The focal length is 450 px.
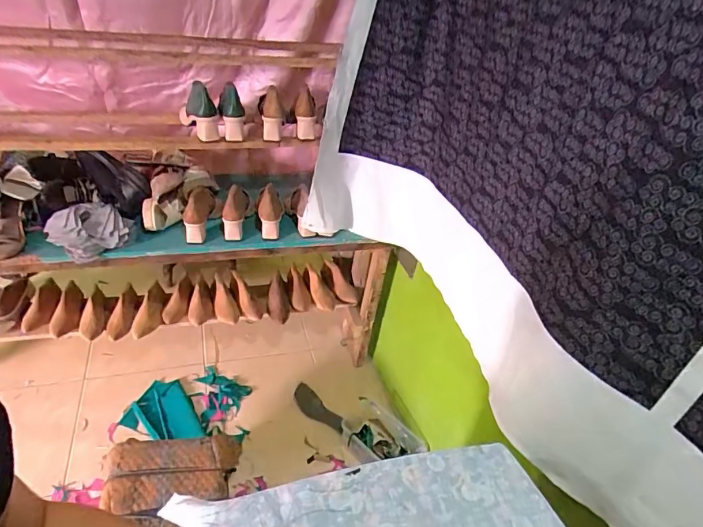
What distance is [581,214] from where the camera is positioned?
0.71 metres

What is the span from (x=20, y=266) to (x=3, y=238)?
8.2 cm

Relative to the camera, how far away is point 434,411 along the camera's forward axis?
4.928 ft

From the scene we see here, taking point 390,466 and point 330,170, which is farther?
point 330,170

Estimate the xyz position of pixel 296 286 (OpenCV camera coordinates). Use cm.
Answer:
(-20.6, 8.5, 166.8)

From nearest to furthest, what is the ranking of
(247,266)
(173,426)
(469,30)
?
1. (469,30)
2. (173,426)
3. (247,266)

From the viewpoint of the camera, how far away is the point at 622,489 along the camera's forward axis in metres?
0.69

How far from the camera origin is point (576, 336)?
703 mm

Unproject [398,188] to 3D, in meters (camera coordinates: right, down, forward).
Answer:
(0.140, -0.227, 1.373)

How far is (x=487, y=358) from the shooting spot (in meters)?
0.98

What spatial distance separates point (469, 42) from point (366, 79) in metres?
0.27

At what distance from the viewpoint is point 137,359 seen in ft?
5.38

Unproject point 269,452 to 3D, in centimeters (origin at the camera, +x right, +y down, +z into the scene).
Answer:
(-26.5, 60.4, 142.7)

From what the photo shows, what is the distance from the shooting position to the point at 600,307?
658mm

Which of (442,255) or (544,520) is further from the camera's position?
(442,255)

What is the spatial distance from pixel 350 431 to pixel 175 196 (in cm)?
90.7

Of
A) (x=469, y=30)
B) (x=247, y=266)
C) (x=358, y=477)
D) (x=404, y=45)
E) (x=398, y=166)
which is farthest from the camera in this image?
(x=247, y=266)

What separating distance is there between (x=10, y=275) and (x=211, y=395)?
721 mm

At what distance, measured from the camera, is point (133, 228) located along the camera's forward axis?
1.18 metres

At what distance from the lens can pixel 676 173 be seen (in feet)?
1.83

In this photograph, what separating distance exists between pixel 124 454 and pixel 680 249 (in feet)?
3.83

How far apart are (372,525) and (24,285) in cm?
150.1

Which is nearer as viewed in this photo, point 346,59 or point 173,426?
point 346,59
